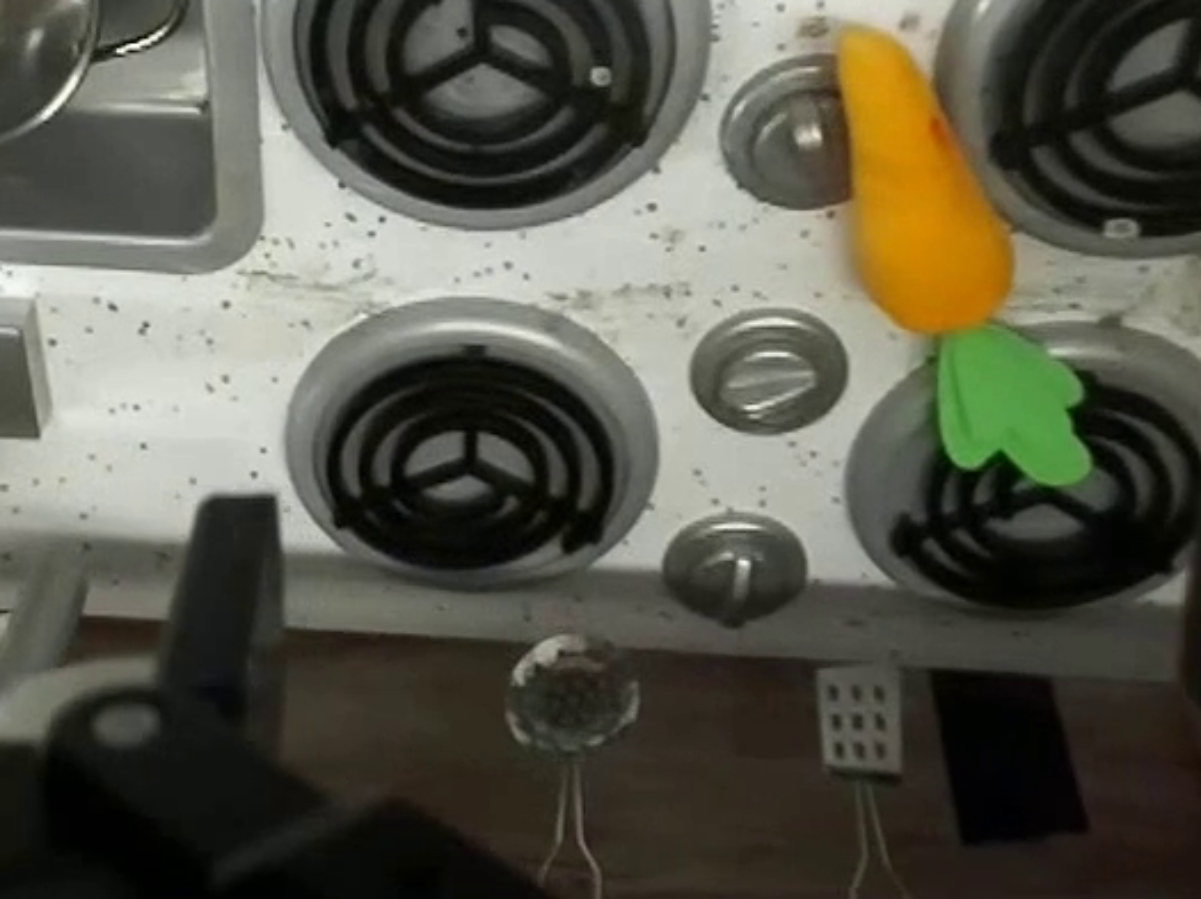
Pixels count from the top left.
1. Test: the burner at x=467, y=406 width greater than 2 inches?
yes
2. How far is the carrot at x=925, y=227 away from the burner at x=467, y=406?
6.7 inches
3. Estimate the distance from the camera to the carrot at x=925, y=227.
19.3 inches
